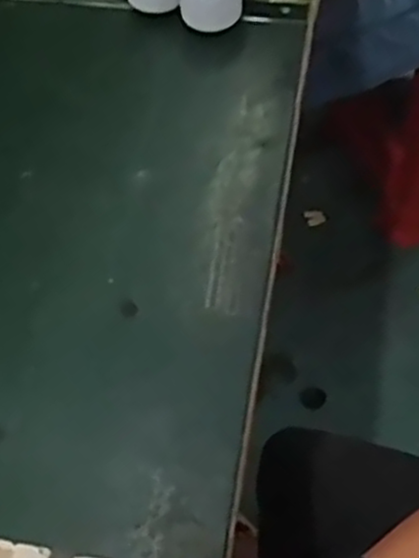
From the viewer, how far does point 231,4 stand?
0.658 metres

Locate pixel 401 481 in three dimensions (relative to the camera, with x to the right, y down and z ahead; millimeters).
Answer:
(175, 184, 668)

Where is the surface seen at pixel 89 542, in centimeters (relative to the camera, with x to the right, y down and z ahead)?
(-7.9, 17.3, 48.1)

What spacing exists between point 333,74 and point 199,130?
0.487 meters

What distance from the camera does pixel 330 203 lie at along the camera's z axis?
142.0 cm

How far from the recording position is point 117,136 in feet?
2.086

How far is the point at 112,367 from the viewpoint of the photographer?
52.3cm

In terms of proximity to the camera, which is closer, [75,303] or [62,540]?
[62,540]

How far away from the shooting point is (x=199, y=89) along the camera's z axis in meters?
0.649

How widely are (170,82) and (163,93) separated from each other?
1.4 cm

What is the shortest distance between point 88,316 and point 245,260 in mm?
129

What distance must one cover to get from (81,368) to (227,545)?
0.158 metres

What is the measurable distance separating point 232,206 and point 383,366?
2.612ft

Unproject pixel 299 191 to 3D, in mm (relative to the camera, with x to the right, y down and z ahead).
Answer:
(178, -174, 1436)

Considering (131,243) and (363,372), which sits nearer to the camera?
(131,243)

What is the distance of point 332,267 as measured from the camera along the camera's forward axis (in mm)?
1391

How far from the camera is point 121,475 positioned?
49.4 centimetres

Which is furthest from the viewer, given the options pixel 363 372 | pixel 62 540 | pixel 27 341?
pixel 363 372

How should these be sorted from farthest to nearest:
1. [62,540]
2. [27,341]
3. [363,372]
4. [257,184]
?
[363,372] > [257,184] > [27,341] > [62,540]

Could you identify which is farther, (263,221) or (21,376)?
(263,221)

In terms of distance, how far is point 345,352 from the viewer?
1324mm

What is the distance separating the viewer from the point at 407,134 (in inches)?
45.94

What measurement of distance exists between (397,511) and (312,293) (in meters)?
0.730
